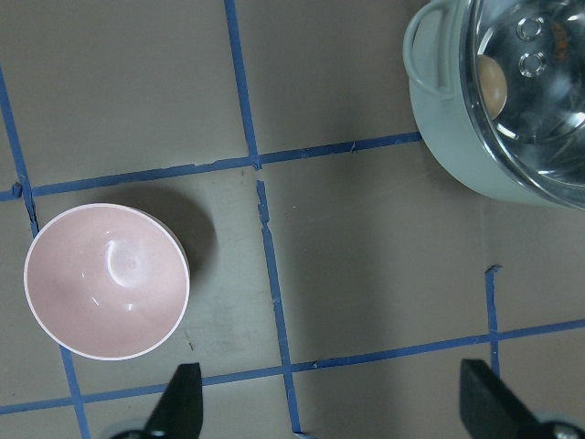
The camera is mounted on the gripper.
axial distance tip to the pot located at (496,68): 0.224 m
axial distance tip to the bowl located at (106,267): 0.281 m
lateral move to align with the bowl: Left by 0.210 m
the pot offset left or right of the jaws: Right by 0.163 m
